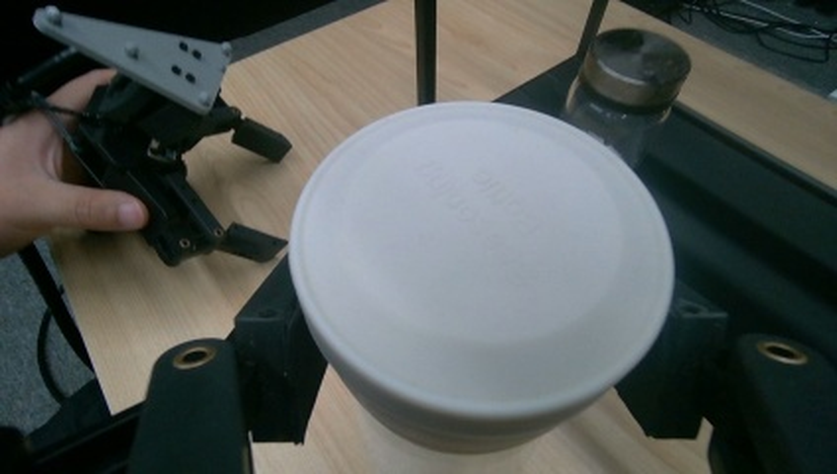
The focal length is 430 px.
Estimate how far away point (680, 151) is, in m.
0.326
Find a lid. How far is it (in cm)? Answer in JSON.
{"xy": [638, 64], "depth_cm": 21.9}
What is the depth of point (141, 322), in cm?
25.9
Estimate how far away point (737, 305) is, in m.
0.254
